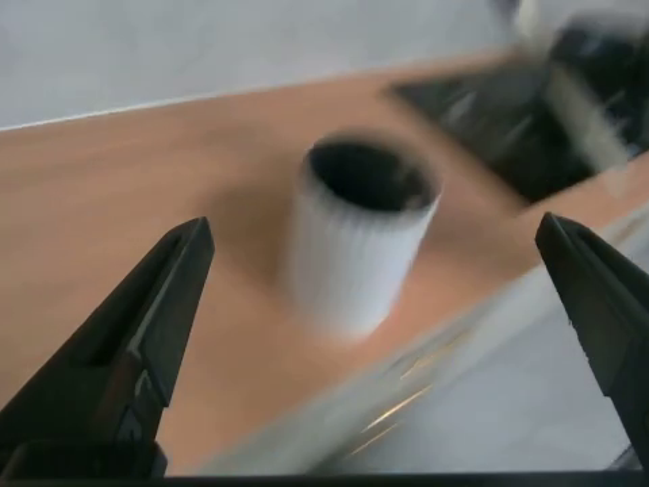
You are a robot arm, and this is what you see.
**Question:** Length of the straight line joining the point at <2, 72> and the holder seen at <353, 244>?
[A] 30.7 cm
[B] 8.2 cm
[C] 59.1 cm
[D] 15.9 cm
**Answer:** C

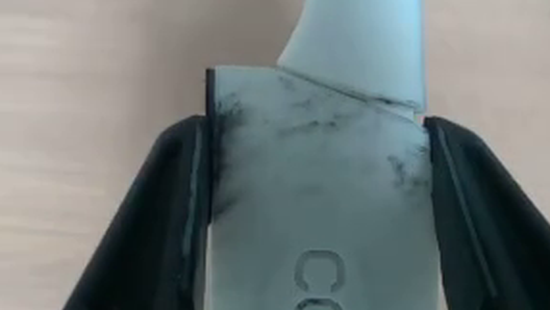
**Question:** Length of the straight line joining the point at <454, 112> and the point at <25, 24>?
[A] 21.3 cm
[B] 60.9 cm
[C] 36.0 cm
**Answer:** A

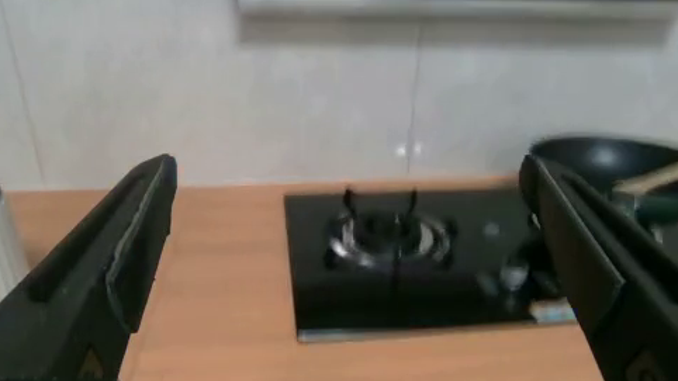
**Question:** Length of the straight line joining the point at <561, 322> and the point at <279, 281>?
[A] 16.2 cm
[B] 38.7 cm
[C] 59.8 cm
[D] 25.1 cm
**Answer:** B

